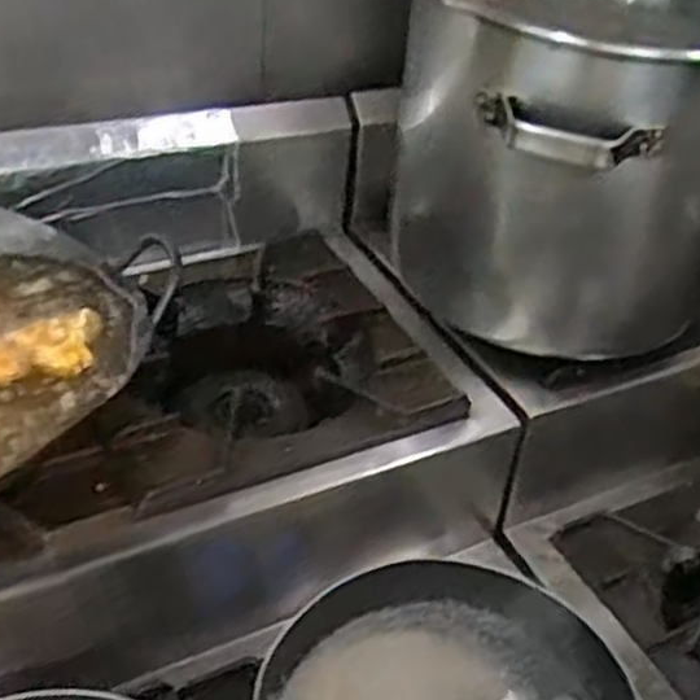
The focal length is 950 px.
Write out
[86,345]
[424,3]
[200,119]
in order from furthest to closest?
1. [200,119]
2. [424,3]
3. [86,345]

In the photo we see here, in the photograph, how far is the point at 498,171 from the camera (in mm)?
816

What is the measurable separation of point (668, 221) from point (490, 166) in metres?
0.19

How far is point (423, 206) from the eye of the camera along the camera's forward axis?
882mm

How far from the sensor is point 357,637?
0.78m

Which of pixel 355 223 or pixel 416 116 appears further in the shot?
pixel 355 223

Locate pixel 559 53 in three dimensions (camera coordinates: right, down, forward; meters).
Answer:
(0.168, -0.238, 0.762)

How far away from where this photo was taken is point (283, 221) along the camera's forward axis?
1.06m

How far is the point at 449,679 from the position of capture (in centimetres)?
76.2

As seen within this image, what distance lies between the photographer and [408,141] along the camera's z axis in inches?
34.13

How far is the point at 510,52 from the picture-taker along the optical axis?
770 mm

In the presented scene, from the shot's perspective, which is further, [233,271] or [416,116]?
[233,271]

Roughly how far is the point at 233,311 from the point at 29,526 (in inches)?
12.34

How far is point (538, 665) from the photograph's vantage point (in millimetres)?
749

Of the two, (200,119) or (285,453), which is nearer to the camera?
(285,453)

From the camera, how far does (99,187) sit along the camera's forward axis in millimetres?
892

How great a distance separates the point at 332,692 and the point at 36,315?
0.38m

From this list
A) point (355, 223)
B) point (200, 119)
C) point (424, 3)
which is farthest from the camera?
point (355, 223)

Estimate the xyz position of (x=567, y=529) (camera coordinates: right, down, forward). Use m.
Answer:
(0.216, 0.179, 0.933)

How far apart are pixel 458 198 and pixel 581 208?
0.385 ft

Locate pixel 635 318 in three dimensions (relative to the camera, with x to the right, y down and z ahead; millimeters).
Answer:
(293, -33, 962)

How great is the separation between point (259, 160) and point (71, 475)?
1.596ft

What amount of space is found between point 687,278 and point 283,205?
0.44 m
